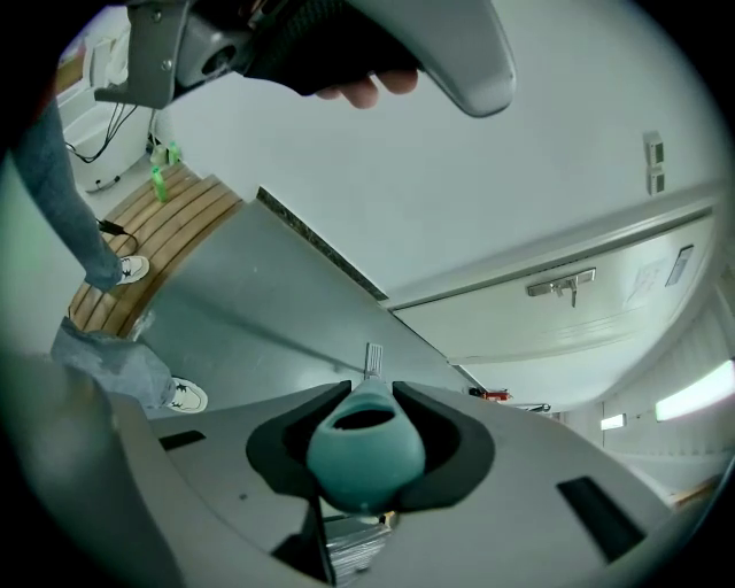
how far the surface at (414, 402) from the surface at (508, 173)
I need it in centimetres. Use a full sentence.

The vector from the surface at (414, 402) to the surface at (508, 173) has a length of 86.0 centimetres.

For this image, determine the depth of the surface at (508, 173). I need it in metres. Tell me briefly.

The surface at (508, 173) sits 0.494 metres from the camera.

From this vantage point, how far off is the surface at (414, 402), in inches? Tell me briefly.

The depth of the surface at (414, 402) is 3.0 inches.

